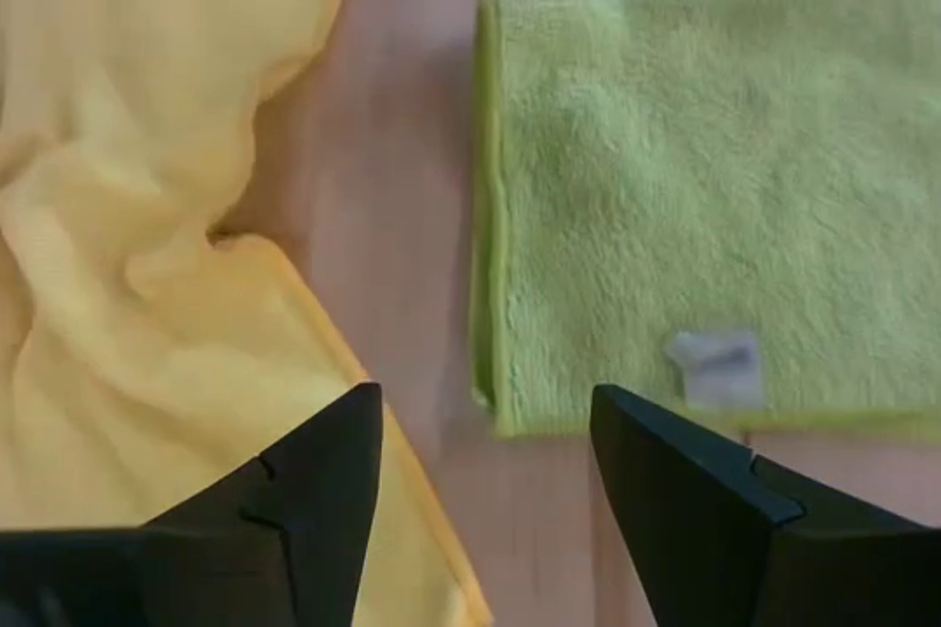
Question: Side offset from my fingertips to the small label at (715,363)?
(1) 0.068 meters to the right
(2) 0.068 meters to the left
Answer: 1

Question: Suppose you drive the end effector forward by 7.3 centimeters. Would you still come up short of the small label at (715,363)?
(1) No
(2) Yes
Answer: 1

